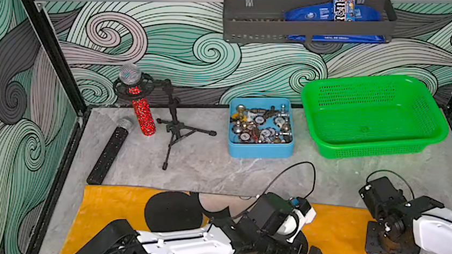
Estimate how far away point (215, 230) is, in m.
0.643
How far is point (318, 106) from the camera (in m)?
1.220
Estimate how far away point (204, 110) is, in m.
1.238
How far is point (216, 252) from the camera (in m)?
0.600
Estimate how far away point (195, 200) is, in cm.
99.4
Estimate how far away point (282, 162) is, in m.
1.100
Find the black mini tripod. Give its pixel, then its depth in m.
(176, 129), 1.093 m
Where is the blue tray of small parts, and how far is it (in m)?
(262, 128), 1.174 m
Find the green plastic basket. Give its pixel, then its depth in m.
(396, 116), 1.205 m
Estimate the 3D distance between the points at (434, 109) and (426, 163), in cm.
15.8
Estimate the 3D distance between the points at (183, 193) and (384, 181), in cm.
50.5
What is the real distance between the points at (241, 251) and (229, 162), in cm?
47.3
